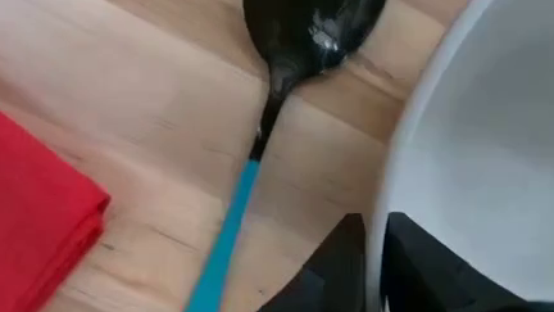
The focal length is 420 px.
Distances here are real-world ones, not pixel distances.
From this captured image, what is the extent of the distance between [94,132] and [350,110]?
0.276ft

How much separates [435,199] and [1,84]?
14.2cm

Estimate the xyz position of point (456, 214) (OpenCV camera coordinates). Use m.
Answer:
(0.060, 0.020, 0.133)

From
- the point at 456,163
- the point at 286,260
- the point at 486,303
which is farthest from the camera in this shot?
the point at 286,260

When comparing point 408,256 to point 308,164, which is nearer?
point 408,256

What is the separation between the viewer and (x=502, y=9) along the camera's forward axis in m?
0.11

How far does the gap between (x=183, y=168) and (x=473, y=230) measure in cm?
10.0

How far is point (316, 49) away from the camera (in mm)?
122

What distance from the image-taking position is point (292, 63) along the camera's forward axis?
0.417ft

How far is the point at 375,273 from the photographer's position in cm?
9.0

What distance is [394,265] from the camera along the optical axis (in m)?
0.08

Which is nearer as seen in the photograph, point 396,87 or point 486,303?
point 486,303

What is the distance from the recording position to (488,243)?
0.14 m

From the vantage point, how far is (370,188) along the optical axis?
5.66 inches

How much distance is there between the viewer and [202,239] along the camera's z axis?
0.15 m

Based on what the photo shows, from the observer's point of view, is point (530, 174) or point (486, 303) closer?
point (486, 303)

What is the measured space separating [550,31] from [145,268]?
0.15 m

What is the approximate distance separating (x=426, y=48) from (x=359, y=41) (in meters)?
0.03

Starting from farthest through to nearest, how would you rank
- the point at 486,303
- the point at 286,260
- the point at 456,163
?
the point at 286,260 > the point at 456,163 > the point at 486,303

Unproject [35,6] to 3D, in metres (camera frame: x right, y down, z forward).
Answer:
(-0.072, -0.045, 0.137)

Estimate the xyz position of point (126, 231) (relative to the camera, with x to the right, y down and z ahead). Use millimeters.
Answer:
(-51, 26, 152)

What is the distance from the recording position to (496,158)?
0.438 ft

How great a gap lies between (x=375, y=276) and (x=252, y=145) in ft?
0.22
